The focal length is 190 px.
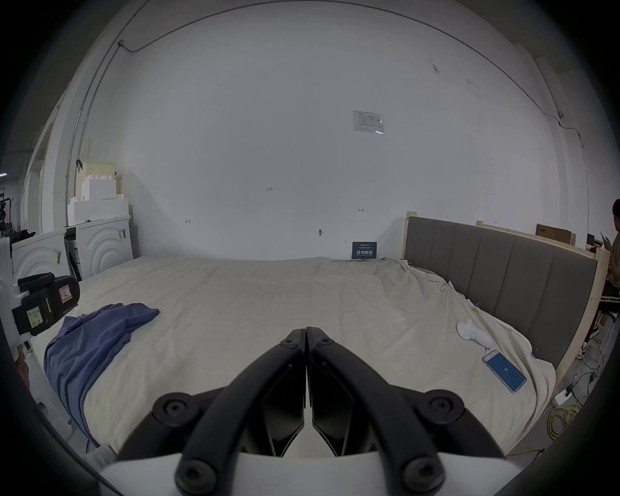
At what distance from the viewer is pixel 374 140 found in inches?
44.19

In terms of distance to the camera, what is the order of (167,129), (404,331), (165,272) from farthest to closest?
1. (167,129)
2. (165,272)
3. (404,331)

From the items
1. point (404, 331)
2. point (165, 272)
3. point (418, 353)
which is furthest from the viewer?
point (165, 272)

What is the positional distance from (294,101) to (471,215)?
5.576ft

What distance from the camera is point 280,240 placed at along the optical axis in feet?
4.136

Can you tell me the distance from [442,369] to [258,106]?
5.365 feet

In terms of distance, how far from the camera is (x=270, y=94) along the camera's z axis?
3.392 ft

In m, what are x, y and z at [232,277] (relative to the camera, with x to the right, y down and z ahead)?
(-0.381, 0.147, 0.870)

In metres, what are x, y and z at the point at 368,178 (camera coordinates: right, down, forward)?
(0.396, -0.471, 1.182)

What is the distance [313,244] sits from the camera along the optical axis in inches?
49.97

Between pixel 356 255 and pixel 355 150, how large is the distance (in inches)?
28.46

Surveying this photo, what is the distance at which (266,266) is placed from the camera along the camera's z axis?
1055 mm

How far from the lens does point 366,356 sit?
0.393m

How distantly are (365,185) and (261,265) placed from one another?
85.3 cm

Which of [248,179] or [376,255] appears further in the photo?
[376,255]

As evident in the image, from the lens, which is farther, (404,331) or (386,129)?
(386,129)

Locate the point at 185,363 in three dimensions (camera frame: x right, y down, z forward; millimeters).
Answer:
(-296, 273, 325)

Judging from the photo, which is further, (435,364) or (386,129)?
(386,129)

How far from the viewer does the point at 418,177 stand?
1.175 metres

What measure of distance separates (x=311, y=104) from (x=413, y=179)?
0.903m

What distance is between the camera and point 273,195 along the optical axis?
1201 millimetres

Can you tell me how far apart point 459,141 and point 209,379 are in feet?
6.793

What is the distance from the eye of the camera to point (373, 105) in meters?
1.059
